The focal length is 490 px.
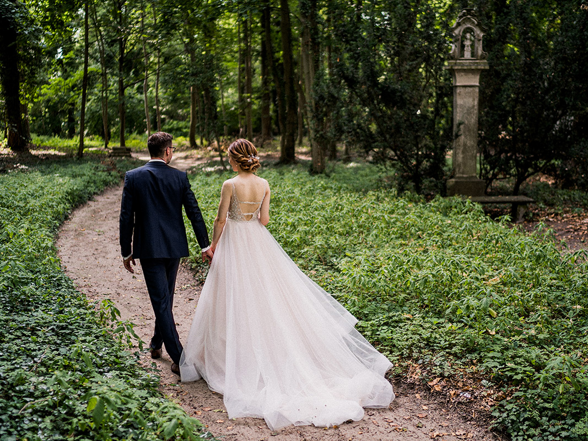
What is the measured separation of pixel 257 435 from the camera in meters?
3.64

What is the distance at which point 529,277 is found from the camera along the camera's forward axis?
587 centimetres

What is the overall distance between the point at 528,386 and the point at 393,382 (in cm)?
114

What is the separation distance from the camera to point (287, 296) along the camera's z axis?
4.57 meters

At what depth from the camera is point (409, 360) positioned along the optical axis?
470 cm

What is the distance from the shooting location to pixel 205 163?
73.1 ft

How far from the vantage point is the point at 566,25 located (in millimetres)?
11903

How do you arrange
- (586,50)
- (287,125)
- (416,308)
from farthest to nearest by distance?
(287,125)
(586,50)
(416,308)

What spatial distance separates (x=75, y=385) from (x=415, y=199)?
9.91m

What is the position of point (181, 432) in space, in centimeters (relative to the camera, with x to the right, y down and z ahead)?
(-72, 136, 319)

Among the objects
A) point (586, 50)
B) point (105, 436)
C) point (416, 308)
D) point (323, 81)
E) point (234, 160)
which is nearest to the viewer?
point (105, 436)

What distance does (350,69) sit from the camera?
12.9 meters

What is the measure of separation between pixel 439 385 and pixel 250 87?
76.9 ft

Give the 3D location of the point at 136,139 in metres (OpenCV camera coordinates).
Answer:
(-11.63, -6.01, 36.78)

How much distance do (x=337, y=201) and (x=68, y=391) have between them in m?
8.21

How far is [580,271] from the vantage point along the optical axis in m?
5.92

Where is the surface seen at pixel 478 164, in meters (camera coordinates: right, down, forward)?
(7.67, -2.33, 20.44)

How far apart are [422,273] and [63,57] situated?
74.7 ft

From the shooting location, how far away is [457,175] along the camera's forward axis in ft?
40.4

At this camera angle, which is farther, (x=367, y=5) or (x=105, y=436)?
(x=367, y=5)

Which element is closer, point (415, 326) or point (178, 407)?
point (178, 407)

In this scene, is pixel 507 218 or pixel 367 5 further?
pixel 367 5

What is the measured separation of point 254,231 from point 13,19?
16439mm
